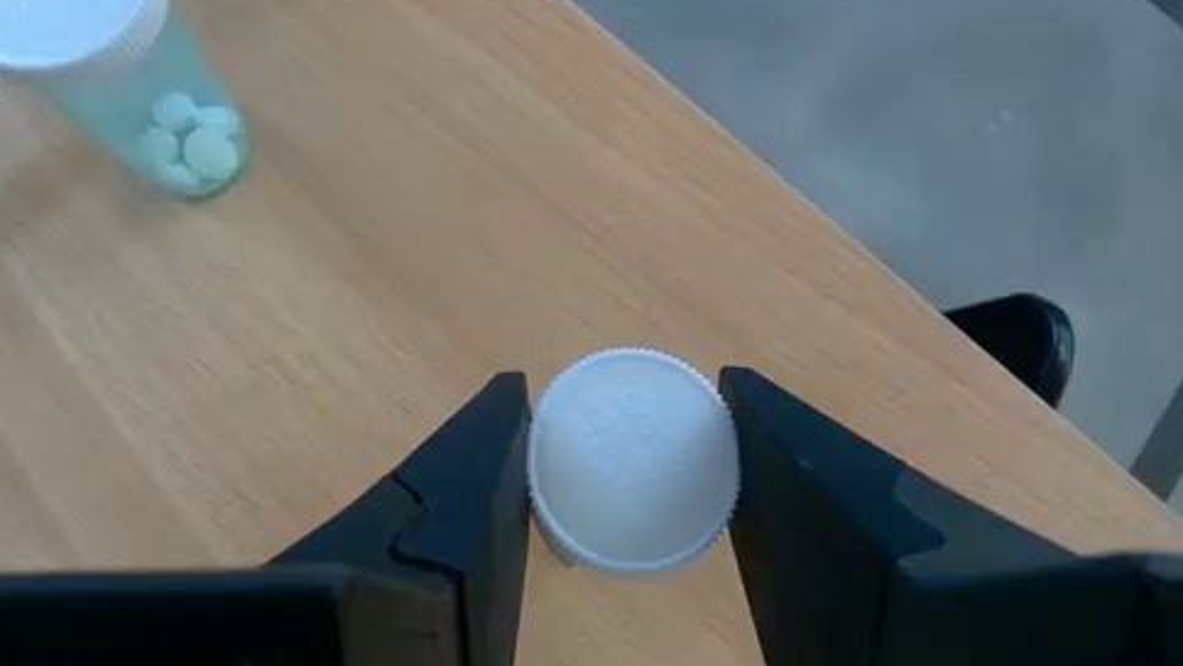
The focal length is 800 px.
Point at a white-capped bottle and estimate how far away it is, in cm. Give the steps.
Location: (635, 459)
Endpoints: (633, 348), (633, 571)
Span in the image = 571 - 348 = 223 px
Real span ~ 2.6 cm
Depth = focal length * real span / span in the image = 800 * 2.6 / 223 = 9.3 cm
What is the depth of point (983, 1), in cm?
135.9
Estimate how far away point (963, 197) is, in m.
1.26
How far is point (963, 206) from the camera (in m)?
1.26
